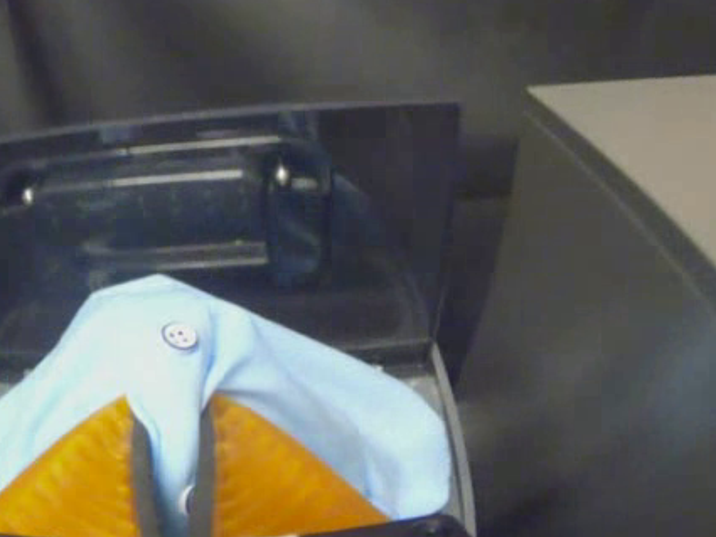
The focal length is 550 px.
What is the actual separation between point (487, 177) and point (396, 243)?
30.9cm

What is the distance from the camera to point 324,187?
11.49 inches

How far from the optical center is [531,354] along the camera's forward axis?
32.7 centimetres

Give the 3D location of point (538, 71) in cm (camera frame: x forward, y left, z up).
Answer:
(50.7, -19.5, 21.0)

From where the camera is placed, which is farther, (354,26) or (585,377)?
(354,26)

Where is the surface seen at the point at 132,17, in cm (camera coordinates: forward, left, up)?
(41.2, 19.2, 25.6)

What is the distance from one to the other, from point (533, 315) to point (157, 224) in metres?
0.23

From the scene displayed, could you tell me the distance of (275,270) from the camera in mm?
328

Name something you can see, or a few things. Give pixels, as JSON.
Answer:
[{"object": "small dark washing machine", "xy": [464, 455]}, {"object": "light blue shirt", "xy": [170, 350]}]

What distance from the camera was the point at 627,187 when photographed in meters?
0.22

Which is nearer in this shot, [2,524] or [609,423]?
[2,524]

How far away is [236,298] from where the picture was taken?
34.0cm

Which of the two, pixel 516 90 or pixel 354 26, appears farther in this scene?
pixel 516 90

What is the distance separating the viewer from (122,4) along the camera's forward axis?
0.40 metres

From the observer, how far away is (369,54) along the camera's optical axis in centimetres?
47.6

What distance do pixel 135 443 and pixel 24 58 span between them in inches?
17.80

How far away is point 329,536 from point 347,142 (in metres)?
0.23

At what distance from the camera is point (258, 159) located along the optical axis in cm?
27.3
